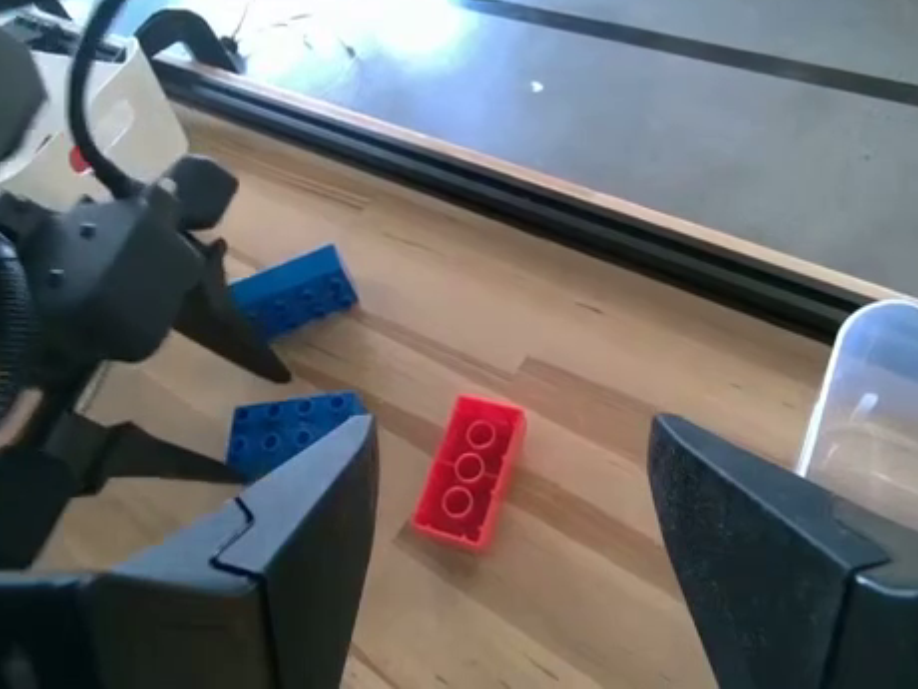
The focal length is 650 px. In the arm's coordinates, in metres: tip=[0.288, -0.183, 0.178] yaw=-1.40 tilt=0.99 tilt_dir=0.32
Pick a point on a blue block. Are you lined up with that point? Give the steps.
Blue block: at (294, 292)
Going straight down, the gripper lands at: (586, 639)
Gap right in the image ≈ -0.137 m
Gap up in the image ≈ 0.170 m
Image right, in the arm's axes = (cos(yaw), sin(yaw)) = (cos(-1.40), sin(-1.40)) = (0.170, -0.985)
Image up, in the arm's axes = (-sin(yaw), cos(yaw)) = (0.985, 0.170)
Move = gap right × image right + gap up × image up = -0.137 × (0.170, -0.985) + 0.170 × (0.985, 0.170) = (0.144, 0.164) m
New position = tip + move = (0.288, -0.183) + (0.144, 0.164) = (0.432, -0.019) m
Length of the move = √(0.144² + 0.164²) = 0.218 m
Lined up (within 0.02 m)? 0.218 ≥ 0.02, so no
